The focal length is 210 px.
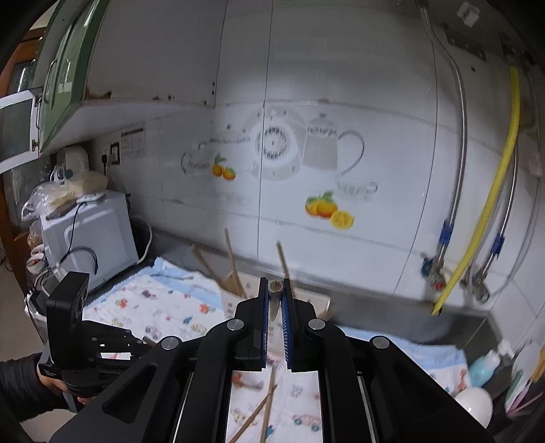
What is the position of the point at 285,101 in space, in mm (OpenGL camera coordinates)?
(26, 249, -343)

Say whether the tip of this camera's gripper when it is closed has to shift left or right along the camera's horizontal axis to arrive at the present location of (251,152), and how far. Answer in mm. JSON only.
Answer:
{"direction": "left", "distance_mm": 44}

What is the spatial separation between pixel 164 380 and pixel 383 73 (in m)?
0.45

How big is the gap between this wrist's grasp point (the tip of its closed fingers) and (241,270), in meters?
0.38

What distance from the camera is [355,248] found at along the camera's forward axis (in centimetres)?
39.8

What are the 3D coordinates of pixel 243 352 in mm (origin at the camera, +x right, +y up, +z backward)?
(-11, -45, -68)

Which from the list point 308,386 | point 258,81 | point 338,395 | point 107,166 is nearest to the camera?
point 338,395

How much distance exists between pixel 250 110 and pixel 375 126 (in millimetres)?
246

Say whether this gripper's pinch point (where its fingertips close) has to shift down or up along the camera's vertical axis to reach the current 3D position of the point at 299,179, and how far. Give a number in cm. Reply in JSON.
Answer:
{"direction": "up", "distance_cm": 13.8}

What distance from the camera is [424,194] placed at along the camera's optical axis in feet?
1.00

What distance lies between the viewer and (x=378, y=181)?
335 mm

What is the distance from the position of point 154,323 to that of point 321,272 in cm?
41.4

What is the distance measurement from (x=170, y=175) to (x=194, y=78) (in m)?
0.29

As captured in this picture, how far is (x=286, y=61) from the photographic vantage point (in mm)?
307

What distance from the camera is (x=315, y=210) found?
403mm

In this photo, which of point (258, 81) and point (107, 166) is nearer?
point (258, 81)

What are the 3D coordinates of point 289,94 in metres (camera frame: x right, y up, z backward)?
(0.032, 0.260, -0.335)

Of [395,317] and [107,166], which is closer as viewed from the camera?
[395,317]

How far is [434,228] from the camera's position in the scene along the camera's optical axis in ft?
1.03

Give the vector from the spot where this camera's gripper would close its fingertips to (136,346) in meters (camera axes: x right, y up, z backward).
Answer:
(-0.164, -0.101, -0.054)

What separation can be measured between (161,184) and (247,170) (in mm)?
302

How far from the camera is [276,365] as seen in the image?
0.35 meters

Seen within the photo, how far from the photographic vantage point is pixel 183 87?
29.9cm

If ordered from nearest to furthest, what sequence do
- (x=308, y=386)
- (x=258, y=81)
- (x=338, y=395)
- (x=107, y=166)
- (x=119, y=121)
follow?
(x=338, y=395), (x=308, y=386), (x=258, y=81), (x=119, y=121), (x=107, y=166)

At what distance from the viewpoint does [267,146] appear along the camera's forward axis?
391mm

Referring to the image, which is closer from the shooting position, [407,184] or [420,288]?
[407,184]

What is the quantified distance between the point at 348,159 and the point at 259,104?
0.677ft
